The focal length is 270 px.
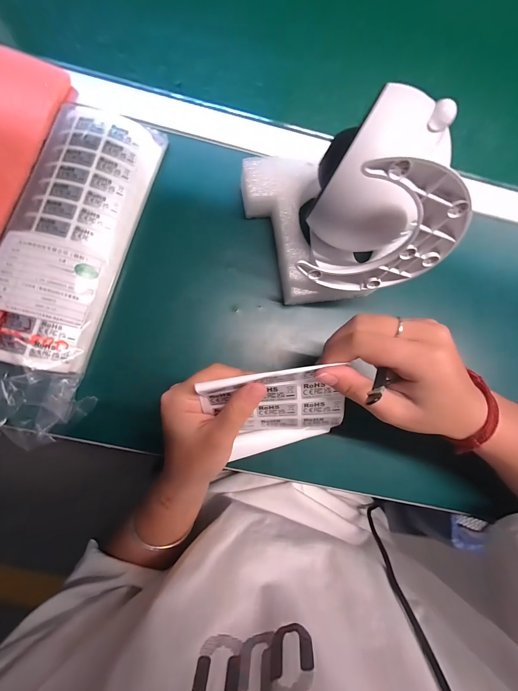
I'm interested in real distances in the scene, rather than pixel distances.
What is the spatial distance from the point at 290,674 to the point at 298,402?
157 mm

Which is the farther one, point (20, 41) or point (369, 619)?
point (20, 41)

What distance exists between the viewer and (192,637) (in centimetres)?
18.0

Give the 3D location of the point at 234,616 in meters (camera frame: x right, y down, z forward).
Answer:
(-0.017, 0.194, 0.195)

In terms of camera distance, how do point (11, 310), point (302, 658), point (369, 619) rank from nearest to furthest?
point (302, 658) < point (369, 619) < point (11, 310)

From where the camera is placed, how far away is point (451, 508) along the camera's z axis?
28.2cm

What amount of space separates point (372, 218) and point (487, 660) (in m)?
0.304

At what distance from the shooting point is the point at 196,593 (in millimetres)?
204

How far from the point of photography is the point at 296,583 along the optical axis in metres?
0.216

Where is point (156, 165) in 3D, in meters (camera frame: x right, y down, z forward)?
(-0.113, -0.199, 0.299)

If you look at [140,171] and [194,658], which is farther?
[140,171]

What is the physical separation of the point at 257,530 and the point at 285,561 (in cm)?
3.9

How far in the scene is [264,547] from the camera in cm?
24.4

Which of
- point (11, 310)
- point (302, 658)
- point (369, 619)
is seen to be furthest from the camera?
point (11, 310)

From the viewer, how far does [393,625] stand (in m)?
0.185

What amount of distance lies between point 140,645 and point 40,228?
34.0cm

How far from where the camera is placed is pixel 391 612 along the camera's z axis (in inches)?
7.61

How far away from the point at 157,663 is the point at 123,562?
11.7 cm

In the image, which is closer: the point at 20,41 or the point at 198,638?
the point at 198,638

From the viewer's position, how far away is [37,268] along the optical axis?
249 mm

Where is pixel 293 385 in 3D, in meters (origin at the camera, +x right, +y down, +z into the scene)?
(0.025, 0.029, 0.199)

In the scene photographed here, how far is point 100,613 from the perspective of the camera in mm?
216

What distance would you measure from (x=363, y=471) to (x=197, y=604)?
197mm
